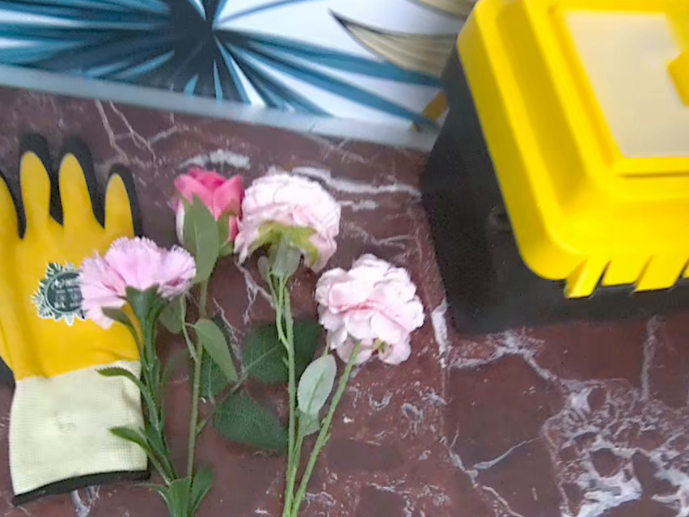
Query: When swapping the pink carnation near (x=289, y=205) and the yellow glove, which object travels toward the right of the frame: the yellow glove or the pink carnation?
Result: the yellow glove
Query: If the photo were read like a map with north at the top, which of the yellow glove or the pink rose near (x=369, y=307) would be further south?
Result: the pink rose
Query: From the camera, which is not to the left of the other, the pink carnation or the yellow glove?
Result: the pink carnation
